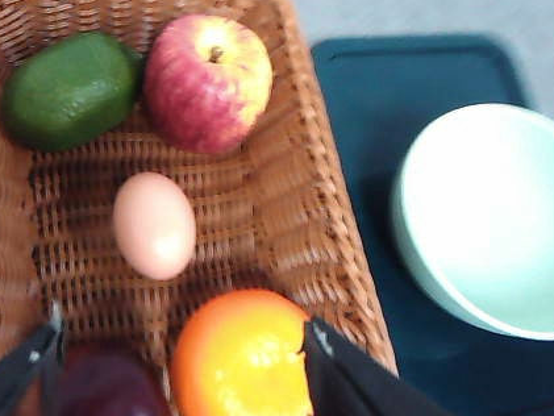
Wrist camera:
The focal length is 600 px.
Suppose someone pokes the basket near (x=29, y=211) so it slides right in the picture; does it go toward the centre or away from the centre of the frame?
Toward the centre.
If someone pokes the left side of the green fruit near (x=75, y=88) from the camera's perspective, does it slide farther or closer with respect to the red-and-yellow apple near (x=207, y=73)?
Closer.
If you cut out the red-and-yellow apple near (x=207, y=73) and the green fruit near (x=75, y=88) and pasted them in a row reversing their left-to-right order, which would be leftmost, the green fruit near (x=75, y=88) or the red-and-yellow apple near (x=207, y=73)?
The red-and-yellow apple.
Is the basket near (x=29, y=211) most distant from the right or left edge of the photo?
Right.
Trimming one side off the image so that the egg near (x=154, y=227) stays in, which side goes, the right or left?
Right.
